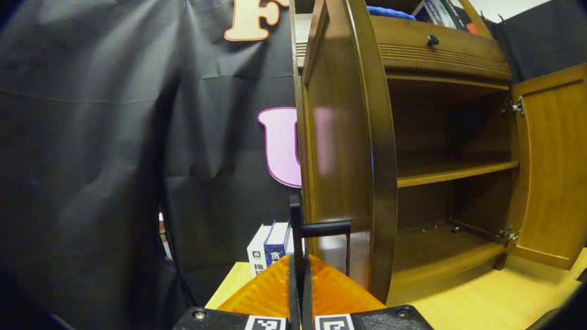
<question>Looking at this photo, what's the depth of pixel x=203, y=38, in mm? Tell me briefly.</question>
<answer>From where the picture was taken, pixel x=203, y=38 is about 653 mm away.</answer>
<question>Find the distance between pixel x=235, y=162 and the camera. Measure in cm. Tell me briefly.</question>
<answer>The camera is separated from pixel x=235, y=162 by 70.1 cm.</answer>
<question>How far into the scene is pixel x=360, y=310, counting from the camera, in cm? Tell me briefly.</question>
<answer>In camera coordinates, pixel x=360, y=310 has a depth of 7.3 cm.</answer>
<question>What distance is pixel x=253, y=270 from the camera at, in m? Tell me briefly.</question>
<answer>From the lens, pixel x=253, y=270 is about 0.367 m away.</answer>
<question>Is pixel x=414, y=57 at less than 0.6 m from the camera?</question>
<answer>Yes.</answer>
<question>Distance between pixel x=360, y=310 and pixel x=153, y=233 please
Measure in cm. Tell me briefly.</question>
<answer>Pixel x=360, y=310 and pixel x=153, y=233 sit about 61.3 cm from each other.</answer>
